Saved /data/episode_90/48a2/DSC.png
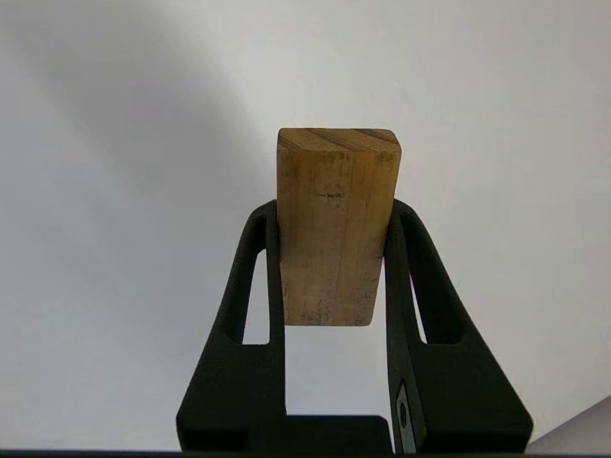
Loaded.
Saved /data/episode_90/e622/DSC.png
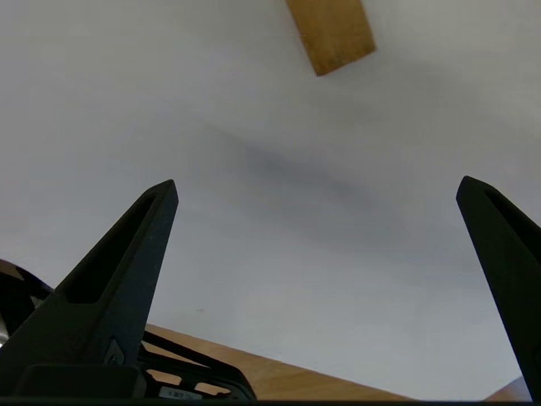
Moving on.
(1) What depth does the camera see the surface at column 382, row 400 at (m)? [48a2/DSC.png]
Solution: That's 0.391 metres.
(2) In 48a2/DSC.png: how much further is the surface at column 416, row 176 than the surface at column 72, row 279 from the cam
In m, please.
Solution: Roughly 0.042 metres farther from the camera.
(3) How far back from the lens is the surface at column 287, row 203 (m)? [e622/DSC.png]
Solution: I'd say 0.262 metres.
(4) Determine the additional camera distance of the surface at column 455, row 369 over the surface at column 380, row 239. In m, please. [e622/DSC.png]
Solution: 0.078 metres more distance.
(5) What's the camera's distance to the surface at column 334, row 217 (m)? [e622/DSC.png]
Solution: 0.267 metres.
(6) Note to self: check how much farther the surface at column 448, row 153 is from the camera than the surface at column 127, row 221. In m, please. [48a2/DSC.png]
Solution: Around 0.045 metres deeper.
